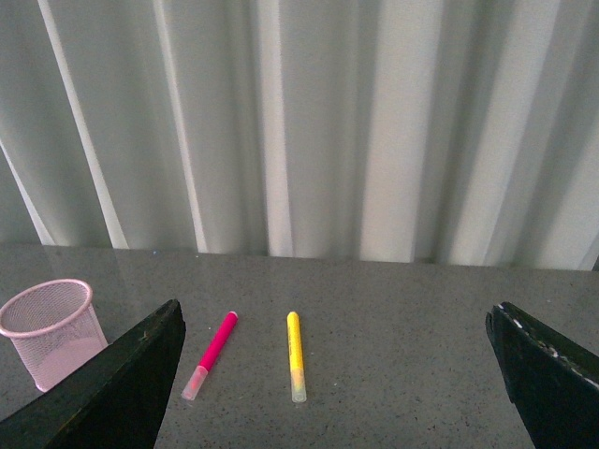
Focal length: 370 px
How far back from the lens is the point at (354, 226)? Looks like 651 mm.
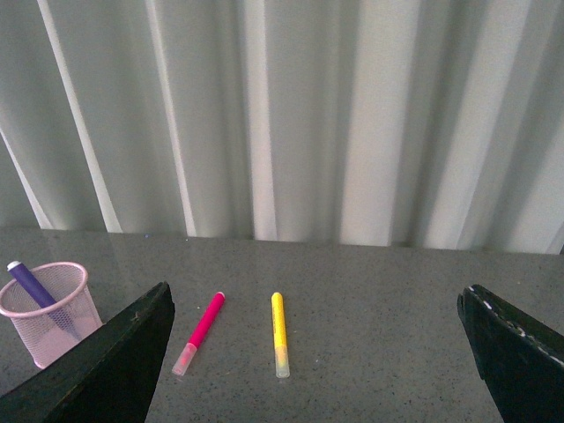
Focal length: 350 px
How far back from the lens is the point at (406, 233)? Looks like 661 mm.
